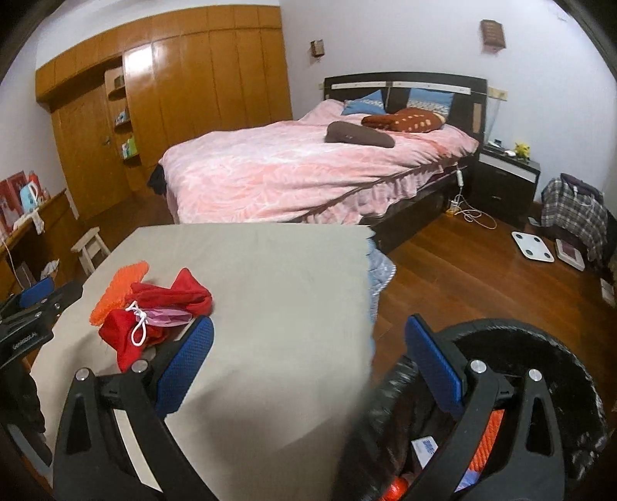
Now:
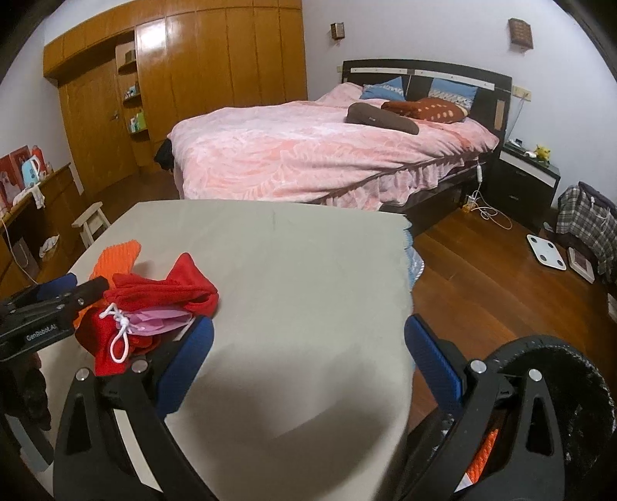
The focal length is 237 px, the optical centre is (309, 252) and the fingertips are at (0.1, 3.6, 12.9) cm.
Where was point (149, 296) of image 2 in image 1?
[159, 298]
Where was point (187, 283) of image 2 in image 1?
[187, 288]
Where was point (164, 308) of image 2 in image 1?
[170, 308]
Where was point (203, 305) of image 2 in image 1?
[201, 305]
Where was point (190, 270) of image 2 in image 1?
[189, 280]
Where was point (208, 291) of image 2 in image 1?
[205, 294]
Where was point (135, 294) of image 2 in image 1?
[149, 296]
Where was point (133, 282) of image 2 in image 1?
[145, 288]
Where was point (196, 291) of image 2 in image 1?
[195, 294]
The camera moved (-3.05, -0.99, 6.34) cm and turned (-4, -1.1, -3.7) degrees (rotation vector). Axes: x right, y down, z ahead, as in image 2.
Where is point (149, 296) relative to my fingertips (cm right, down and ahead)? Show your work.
Same point in image 1: (159, 298)
Lens distortion: large, but it mostly cancels out here
Without the rotation = (159, 298) rotated by (4, 1.1, 3.7) degrees = (165, 271)
Shift in y = 271 - 296 = -25 px
Pixels from centre = 271 - 252 = 19 px
Depth = (focal length * move down - pixels from centre * move ahead) / shift = (237 * (-0.99) - 19 * 6.34) / (-25) = (-234.63 - 120.46) / (-25) = -355.09 / (-25) = 14.2 cm
Right of the camera ≈ -11.7 cm
Down from the camera ≈ 3.2 cm
Offset = (right, down, depth) - fingertips = (-11.7, 3.2, 14.2) - (0.1, 3.6, 12.9) = (-11.8, -0.4, 1.3) cm
Between the fingers? no
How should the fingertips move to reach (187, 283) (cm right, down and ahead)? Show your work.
Same point in image 1: (187, 288)
Lens distortion: too large to triangulate
Estimated depth ≈ 19.6 cm
Right of the camera ≈ -11.3 cm
Down from the camera ≈ 2.8 cm
Offset = (right, down, depth) - fingertips = (-11.3, 2.8, 19.6) - (0.1, 3.6, 12.9) = (-11.4, -0.8, 6.7) cm
Between the fingers? no
